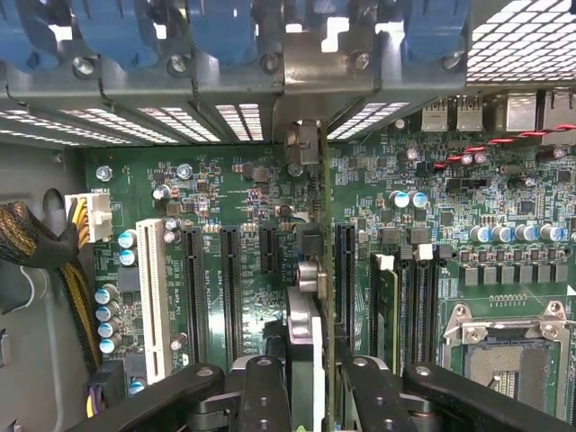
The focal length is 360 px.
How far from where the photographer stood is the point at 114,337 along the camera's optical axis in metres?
0.189

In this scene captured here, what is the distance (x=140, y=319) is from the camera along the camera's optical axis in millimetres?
192

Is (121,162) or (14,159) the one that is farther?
(121,162)

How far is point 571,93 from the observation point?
0.161 meters

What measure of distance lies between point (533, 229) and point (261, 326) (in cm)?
15.9

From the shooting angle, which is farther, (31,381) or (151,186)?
(151,186)

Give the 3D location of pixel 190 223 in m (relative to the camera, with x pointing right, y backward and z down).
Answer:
(-0.051, -0.188, 0.002)

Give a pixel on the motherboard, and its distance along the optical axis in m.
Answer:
(225, 208), 0.189 m

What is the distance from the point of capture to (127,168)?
185 millimetres

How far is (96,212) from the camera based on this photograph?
0.169 metres

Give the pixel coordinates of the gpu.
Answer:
(308, 315)

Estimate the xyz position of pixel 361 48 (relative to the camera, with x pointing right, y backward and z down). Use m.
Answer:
(0.016, -0.078, -0.038)

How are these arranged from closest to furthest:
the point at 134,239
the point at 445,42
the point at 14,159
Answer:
the point at 445,42
the point at 14,159
the point at 134,239

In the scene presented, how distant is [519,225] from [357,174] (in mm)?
97

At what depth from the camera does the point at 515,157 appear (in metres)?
0.193

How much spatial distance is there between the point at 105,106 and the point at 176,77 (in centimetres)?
2.4

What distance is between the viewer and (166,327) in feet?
0.618

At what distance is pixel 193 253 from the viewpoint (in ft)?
0.616

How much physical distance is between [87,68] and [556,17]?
0.383 ft
